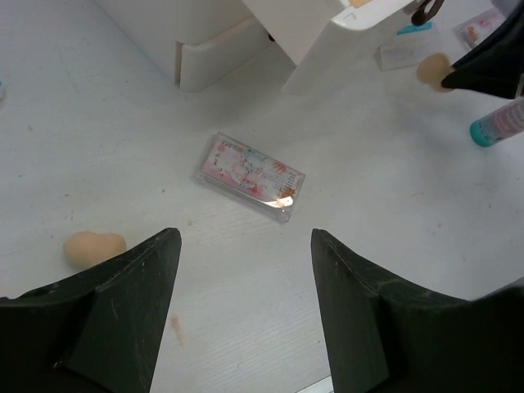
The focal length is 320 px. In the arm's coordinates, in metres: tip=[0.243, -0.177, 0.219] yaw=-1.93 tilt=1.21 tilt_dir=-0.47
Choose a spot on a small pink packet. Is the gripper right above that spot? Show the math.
Small pink packet: at (242, 172)
Going straight down, the gripper lands at: (196, 273)
Offset right in the image ≈ 0.043 m
Offset up in the image ≈ 0.111 m
Image right, in the arm's axes = (cos(yaw), sin(yaw)) = (cos(-1.93), sin(-1.93)) = (-0.352, -0.936)
Image up, in the arm's axes = (-sin(yaw), cos(yaw)) = (0.936, -0.352)
Move = offset right × image right + offset up × image up = 0.043 × (-0.352, -0.936) + 0.111 × (0.936, -0.352) = (0.089, -0.079) m
New position = tip + move = (0.243, -0.177) + (0.089, -0.079) = (0.332, -0.256) m
Length of the move = √(0.089² + (-0.079)²) = 0.119 m
Lined up (within 0.02 m)? 0.119 ≥ 0.02, so no
